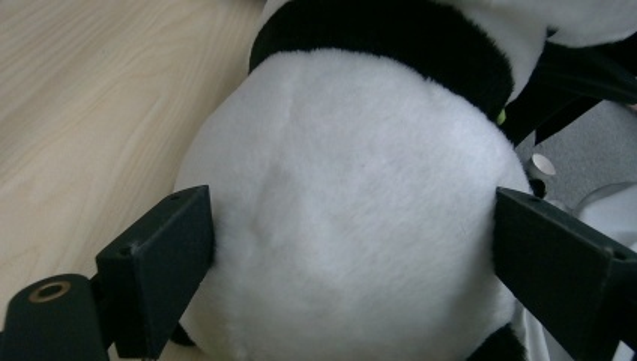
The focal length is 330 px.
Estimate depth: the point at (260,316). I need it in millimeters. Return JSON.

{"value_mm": 102}

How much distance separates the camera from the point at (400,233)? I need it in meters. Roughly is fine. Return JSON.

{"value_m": 0.10}

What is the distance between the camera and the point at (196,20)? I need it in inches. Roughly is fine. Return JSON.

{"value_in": 11}

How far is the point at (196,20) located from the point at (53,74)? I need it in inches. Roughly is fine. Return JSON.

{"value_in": 5}

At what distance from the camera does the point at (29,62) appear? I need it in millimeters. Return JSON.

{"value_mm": 199}

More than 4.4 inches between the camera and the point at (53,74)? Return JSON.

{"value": true}

